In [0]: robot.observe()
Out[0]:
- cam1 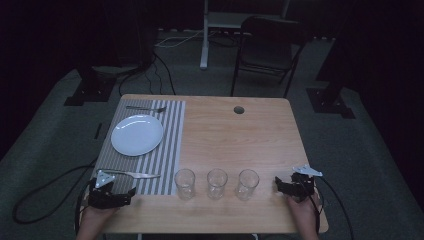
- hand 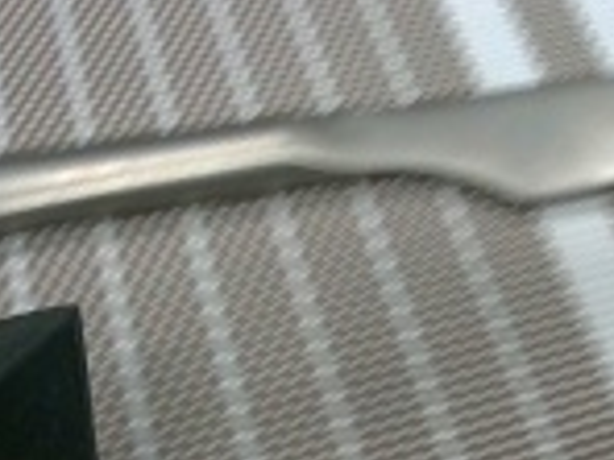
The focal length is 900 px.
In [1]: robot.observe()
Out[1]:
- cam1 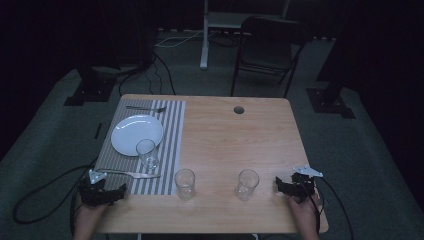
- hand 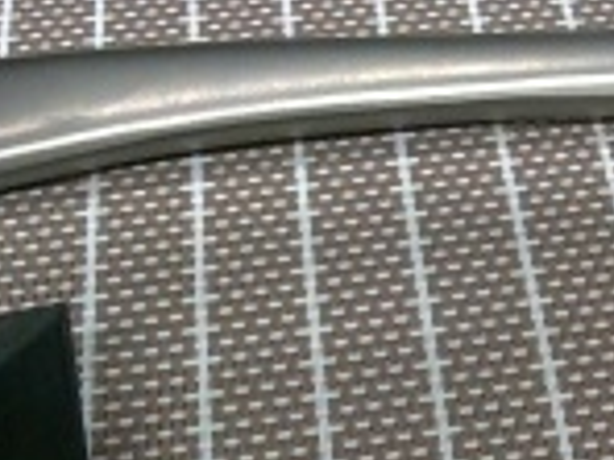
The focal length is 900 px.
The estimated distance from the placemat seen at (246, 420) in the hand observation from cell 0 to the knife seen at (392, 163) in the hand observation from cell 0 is 44 mm.
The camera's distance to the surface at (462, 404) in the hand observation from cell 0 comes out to 121 mm.
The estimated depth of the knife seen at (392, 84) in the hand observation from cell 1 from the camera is 113 mm.
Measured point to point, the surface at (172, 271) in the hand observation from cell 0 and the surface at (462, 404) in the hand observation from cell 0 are 46 mm apart.
